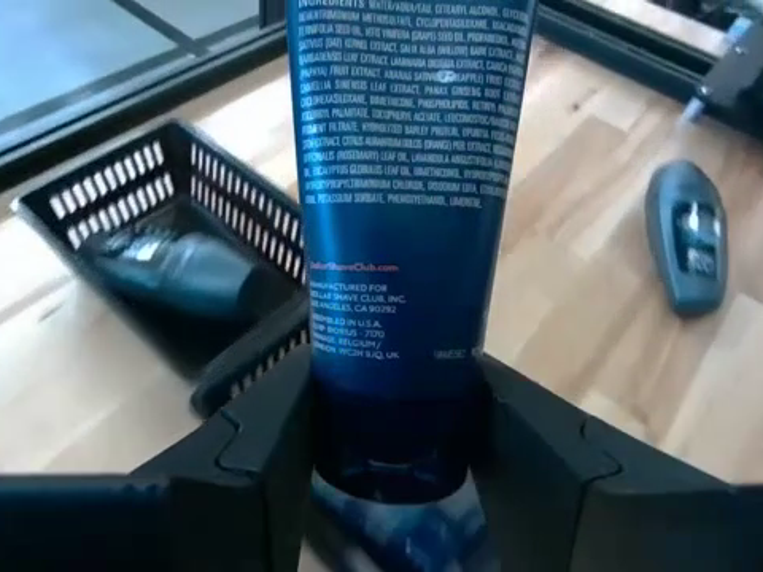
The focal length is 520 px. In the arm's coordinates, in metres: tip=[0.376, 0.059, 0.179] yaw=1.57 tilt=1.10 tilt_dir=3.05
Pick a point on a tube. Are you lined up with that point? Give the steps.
Tube: at (407, 65)
Where the gripper would land if lowered straight down: (386, 381)
Error right in the picture ≈ -0.011 m (as if seen from straight overhead; perspective puts the point's pixel right of the landing spot)
Error up in the picture ≈ 0.010 m
Picture right, in the arm's axes = (cos(yaw), sin(yaw)) = (cos(1.57), sin(1.57)) = (0.001, 1.000)
Picture up, in the arm's axes = (-sin(yaw), cos(yaw)) = (-1.000, 0.001)
Move = error right × picture right + error up × picture up = -0.011 × (0.001, 1.000) + 0.010 × (-1.000, 0.001) = (-0.010, -0.011) m
New position = tip + move = (0.376, 0.059) + (-0.010, -0.011) = (0.366, 0.048) m
Length of the move = √((-0.010)² + (-0.011)²) = 0.015 m
Lined up (within 0.02 m)? 0.015 < 0.02, so yes
